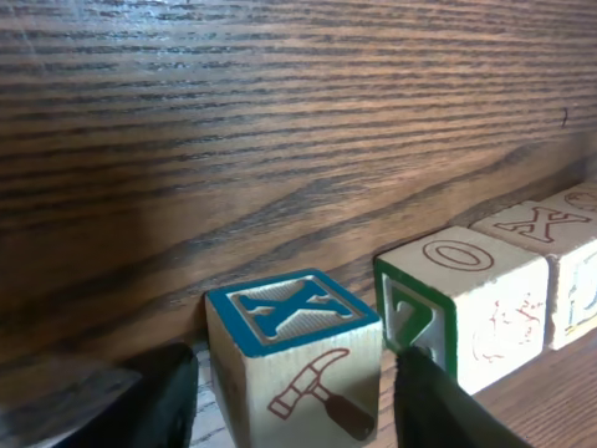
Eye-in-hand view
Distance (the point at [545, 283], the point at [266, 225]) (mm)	71
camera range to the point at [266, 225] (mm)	96
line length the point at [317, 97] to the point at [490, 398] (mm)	138
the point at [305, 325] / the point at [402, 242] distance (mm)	49
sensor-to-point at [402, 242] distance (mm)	117
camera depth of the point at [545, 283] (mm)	101
